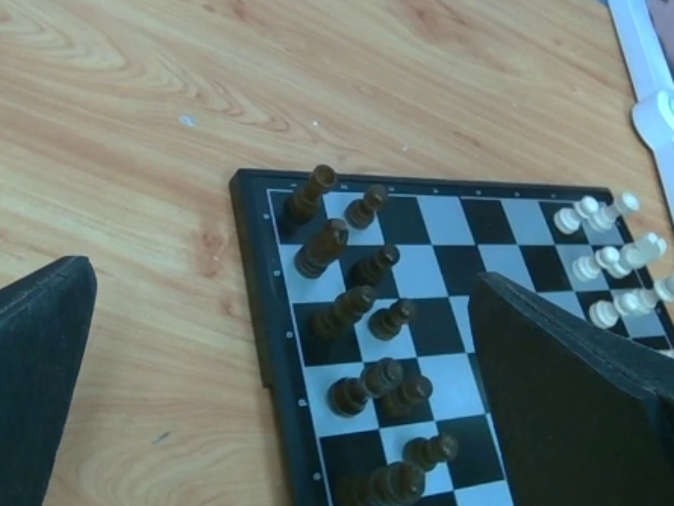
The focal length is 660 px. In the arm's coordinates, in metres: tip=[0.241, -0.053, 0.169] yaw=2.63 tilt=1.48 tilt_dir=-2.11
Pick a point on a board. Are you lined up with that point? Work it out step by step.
Board: pixel (470, 228)
Spot straight below the gripper: (135, 446)
Error right in the picture ≈ 0.174 m
Error up in the picture ≈ 0.141 m
Picture right, in the arm's axes = (cos(yaw), sin(yaw)) = (cos(2.63), sin(2.63)) = (-0.872, 0.490)
Picture up, in the arm's axes = (-sin(yaw), cos(yaw)) = (-0.490, -0.872)
Move = error right · picture right + error up · picture up = 0.174 · (-0.872, 0.490) + 0.141 · (-0.490, -0.872) = (-0.221, -0.038) m
Goal = tip + move = (0.241, -0.053) + (-0.221, -0.038) = (0.020, -0.091) m
Length of the move = √((-0.221)² + (-0.038)²) = 0.224 m
Lined up (within 0.02 m)? 0.224 ≥ 0.02, so no
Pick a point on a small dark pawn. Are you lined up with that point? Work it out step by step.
Small dark pawn: pixel (393, 315)
Spot straight below the gripper: (135, 446)
Error right in the picture ≈ 0.107 m
Error up in the picture ≈ 0.066 m
Picture right, in the arm's axes = (cos(yaw), sin(yaw)) = (cos(2.63), sin(2.63)) = (-0.872, 0.490)
Picture up, in the arm's axes = (-sin(yaw), cos(yaw)) = (-0.490, -0.872)
Move = error right · picture right + error up · picture up = 0.107 · (-0.872, 0.490) + 0.066 · (-0.490, -0.872) = (-0.126, -0.005) m
Goal = tip + move = (0.241, -0.053) + (-0.126, -0.005) = (0.115, -0.058) m
Length of the move = √((-0.126)² + (-0.005)²) = 0.126 m
Lined up (within 0.02 m)? 0.126 ≥ 0.02, so no
